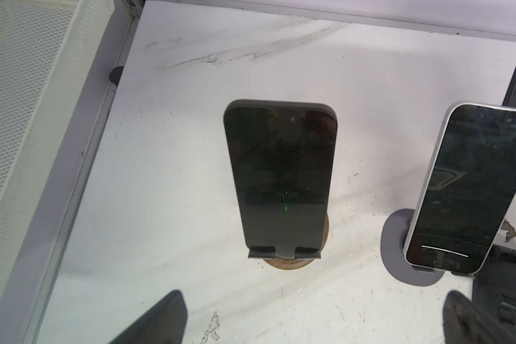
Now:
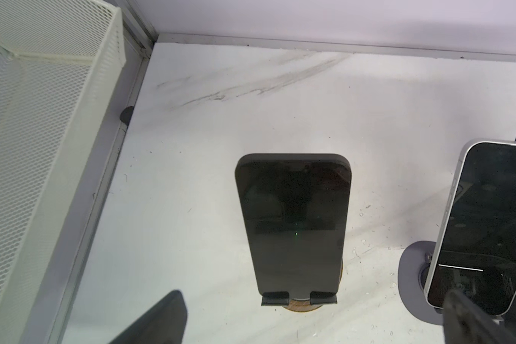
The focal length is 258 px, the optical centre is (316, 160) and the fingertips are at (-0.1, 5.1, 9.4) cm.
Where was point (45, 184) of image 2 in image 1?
[27, 130]
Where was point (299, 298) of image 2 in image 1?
[285, 256]
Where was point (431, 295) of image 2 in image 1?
[409, 253]
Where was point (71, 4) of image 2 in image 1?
out of view
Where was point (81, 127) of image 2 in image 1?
[67, 68]
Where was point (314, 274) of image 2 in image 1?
[299, 229]
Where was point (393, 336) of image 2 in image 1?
[373, 294]
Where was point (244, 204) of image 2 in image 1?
[235, 165]
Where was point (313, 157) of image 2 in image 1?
[301, 105]
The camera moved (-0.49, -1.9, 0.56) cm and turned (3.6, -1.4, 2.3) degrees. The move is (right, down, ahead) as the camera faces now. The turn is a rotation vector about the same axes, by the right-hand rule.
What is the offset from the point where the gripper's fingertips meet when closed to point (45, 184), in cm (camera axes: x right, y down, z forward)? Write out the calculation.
Same point in image 1: (27, 130)
Lens distortion: small, but non-square pixels can throw off triangulation
Depth by eye ~ 14.1 cm
Right of the camera = (x - centre x) * depth / focal length = (45 - 316) * 14.1 / 258 = -14.8 cm
Down from the camera = (y - centre y) * depth / focal length = (184 - 160) * 14.1 / 258 = 1.3 cm
Offset = (right, down, depth) - fingertips = (-14.8, 1.3, 14.1) - (-0.1, 5.1, 9.4) = (-14.7, -3.8, 4.7) cm
If I closed now, would that point be between the fingertips? no
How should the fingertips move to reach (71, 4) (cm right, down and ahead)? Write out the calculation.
Same point in image 1: out of view, so can't triangulate
Depth by eye ~ 18.0 cm
Right of the camera ~ -17.2 cm
Down from the camera ~ -10.2 cm
Offset = (right, down, depth) - fingertips = (-17.2, -10.2, 18.0) - (-0.1, 5.1, 9.4) = (-17.1, -15.3, 8.6) cm
If I closed now, would that point be between the fingertips? no
